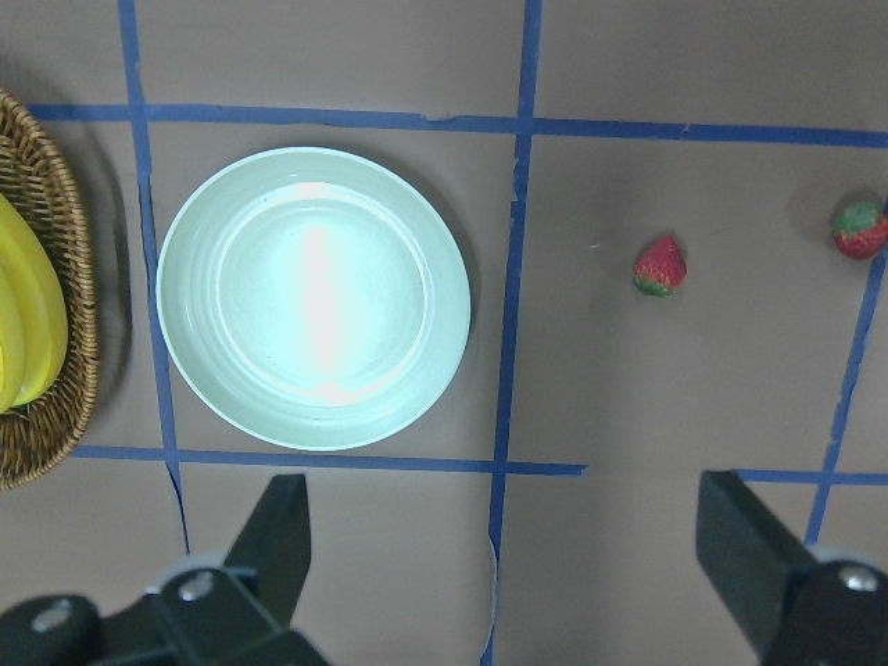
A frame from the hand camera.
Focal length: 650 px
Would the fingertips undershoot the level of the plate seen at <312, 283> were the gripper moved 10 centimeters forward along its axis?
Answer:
yes
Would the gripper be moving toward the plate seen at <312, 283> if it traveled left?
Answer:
yes
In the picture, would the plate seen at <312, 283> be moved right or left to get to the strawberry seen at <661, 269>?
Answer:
right
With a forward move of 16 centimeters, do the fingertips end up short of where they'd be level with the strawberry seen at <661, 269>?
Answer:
yes
